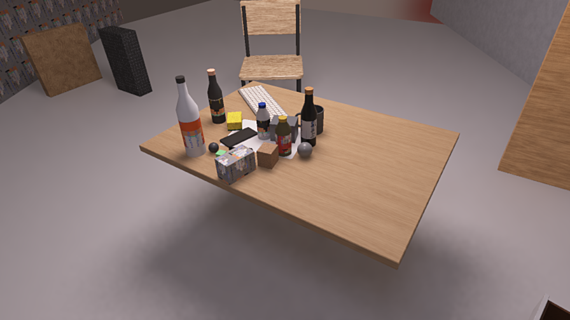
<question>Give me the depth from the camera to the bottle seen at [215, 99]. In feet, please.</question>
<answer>About 4.6 ft from the camera.</answer>
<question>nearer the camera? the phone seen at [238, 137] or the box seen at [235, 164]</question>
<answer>The closer one is the box.</answer>
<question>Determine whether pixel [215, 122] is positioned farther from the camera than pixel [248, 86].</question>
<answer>no</answer>
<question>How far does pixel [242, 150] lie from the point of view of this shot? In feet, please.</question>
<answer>Maybe 3.8 ft.</answer>
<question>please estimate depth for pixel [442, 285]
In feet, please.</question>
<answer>Its depth is about 4.8 ft.</answer>
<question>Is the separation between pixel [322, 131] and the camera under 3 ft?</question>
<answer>no</answer>
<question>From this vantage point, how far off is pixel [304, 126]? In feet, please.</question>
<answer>I'd say 4.1 ft.</answer>
